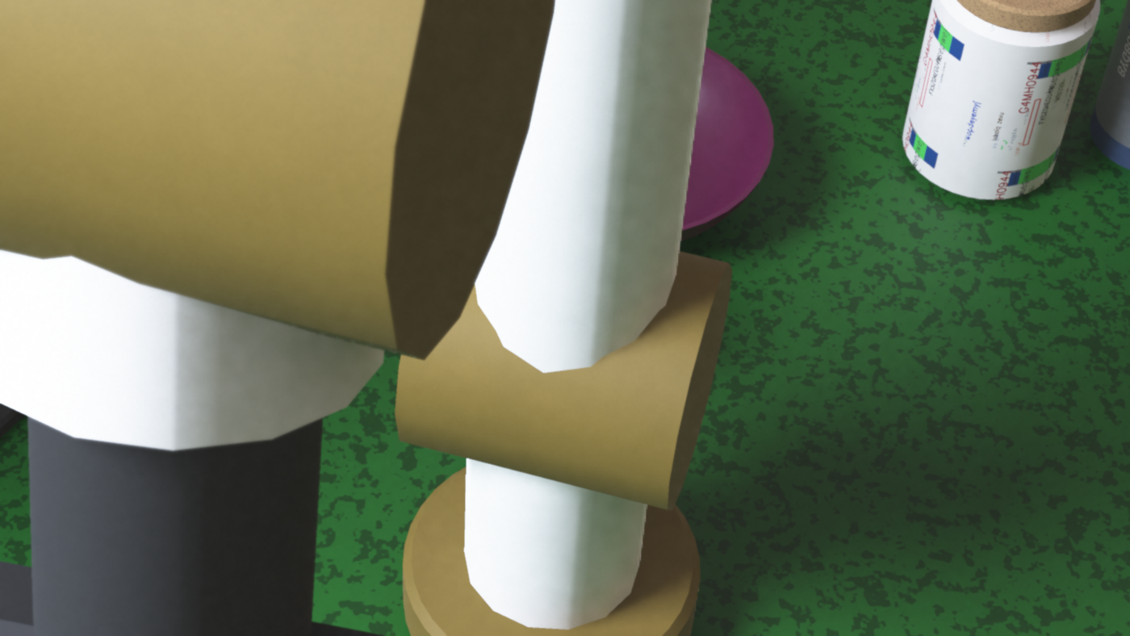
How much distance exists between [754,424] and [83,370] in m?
0.743

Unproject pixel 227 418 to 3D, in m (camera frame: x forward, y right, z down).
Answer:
(0.386, -0.061, 0.018)

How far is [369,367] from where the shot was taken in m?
0.411

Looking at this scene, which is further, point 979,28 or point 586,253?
point 979,28

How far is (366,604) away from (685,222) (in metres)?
0.303

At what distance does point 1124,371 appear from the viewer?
1.135 meters

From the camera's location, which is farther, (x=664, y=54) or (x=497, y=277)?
(x=497, y=277)

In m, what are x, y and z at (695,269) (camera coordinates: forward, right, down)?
(0.857, 0.052, -0.020)

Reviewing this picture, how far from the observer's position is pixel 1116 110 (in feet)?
4.026

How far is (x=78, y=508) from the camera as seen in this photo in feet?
1.346

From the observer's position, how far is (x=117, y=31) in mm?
334

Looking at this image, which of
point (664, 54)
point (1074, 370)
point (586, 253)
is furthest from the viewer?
point (1074, 370)

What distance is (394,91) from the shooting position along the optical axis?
0.327 meters

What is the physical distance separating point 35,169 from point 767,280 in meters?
0.843

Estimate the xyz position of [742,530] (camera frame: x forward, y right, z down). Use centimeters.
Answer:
(105.1, 8.7, 10.5)

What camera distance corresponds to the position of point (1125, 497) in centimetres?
107.7

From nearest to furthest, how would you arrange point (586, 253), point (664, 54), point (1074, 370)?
point (664, 54) → point (586, 253) → point (1074, 370)

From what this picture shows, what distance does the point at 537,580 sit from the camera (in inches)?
36.92

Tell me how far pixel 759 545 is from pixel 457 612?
0.166m

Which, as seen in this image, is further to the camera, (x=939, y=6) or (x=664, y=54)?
(x=939, y=6)

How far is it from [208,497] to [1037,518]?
72.9 centimetres

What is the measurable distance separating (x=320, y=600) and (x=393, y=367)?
15.1 cm

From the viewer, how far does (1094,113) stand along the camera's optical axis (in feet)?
4.129
